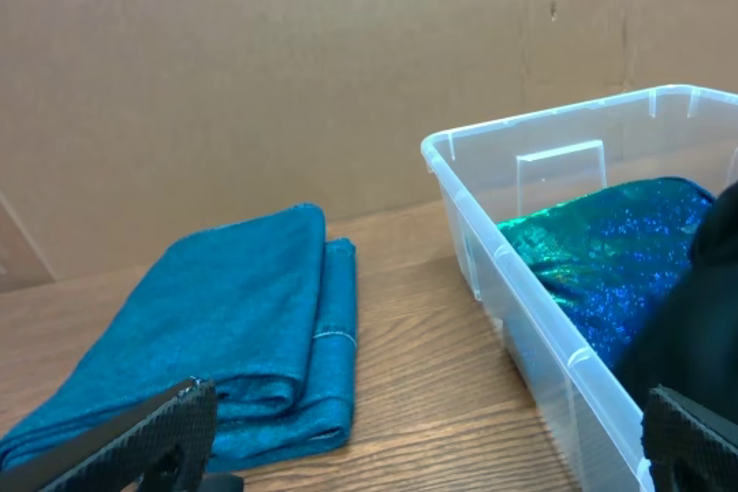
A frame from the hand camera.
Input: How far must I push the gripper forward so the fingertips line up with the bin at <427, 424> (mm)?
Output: 145 mm
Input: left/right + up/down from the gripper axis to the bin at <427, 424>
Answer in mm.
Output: 1 mm to the left / 167 mm down
